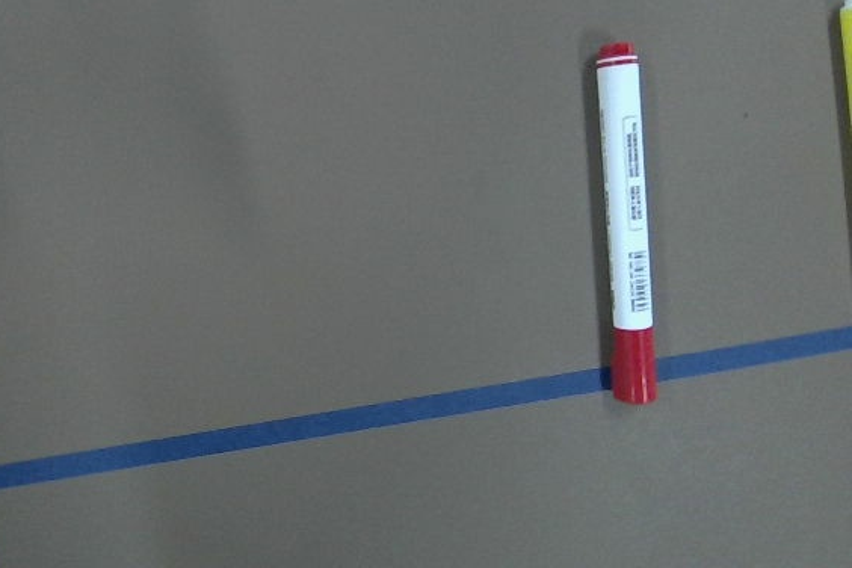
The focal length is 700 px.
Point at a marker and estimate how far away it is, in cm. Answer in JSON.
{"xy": [618, 70], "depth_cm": 27.8}
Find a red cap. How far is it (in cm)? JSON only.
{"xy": [632, 364], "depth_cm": 29.0}
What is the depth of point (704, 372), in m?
0.30
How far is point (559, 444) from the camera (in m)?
0.30
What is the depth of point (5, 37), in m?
0.27
